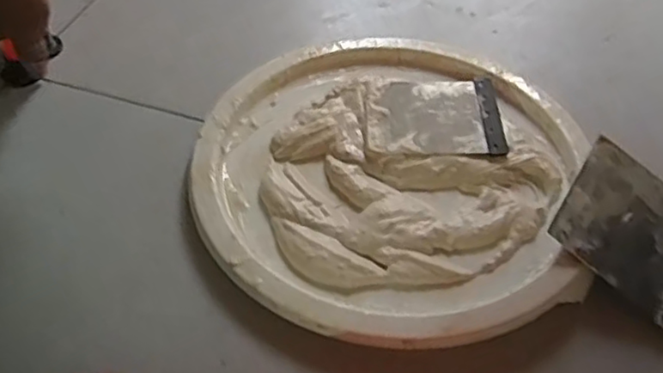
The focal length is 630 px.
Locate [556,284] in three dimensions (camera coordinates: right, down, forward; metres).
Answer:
(0.144, 0.063, 0.404)

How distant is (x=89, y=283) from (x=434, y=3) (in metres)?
0.425

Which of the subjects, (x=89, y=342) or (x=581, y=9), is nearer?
(x=89, y=342)

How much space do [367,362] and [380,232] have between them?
3.48 inches

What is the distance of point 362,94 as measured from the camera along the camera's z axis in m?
0.521

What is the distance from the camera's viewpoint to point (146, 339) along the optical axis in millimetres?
398

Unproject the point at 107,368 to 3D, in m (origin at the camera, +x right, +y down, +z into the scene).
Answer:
(-0.136, 0.111, 0.386)

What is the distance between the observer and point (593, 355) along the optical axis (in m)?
0.403

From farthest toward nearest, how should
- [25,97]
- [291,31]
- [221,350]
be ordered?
[291,31]
[25,97]
[221,350]

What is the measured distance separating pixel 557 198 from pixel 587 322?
0.308 feet

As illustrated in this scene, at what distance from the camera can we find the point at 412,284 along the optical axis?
415 mm

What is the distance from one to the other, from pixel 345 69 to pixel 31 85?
269mm

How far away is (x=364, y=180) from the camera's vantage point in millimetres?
469

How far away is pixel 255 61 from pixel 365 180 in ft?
0.560

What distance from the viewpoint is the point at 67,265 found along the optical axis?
43.3 cm

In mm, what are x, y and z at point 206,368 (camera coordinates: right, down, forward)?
(-76, 111, 386)

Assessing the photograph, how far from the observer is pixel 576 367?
0.398 metres

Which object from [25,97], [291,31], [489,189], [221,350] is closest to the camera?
[221,350]

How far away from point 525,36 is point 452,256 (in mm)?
279

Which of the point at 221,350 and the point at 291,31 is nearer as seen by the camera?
the point at 221,350

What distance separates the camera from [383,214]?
0.442 metres

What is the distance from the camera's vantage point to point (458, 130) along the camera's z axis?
0.493 metres

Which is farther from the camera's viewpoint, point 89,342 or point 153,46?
point 153,46
